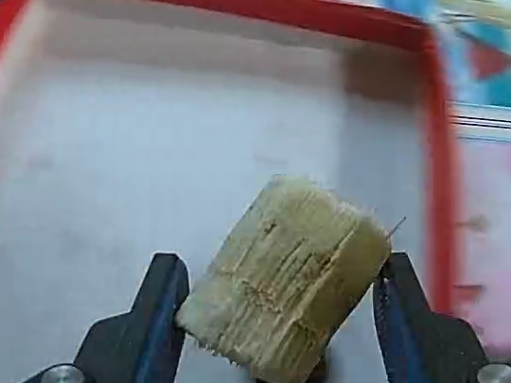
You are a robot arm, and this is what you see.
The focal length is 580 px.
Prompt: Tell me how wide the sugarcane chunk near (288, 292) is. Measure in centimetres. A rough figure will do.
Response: 3 centimetres.

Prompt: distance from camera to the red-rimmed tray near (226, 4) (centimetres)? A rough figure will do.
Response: 26 centimetres.

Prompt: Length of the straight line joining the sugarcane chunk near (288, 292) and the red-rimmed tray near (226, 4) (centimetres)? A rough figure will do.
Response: 17 centimetres.

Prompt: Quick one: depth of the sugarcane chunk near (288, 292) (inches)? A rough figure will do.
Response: 4 inches.

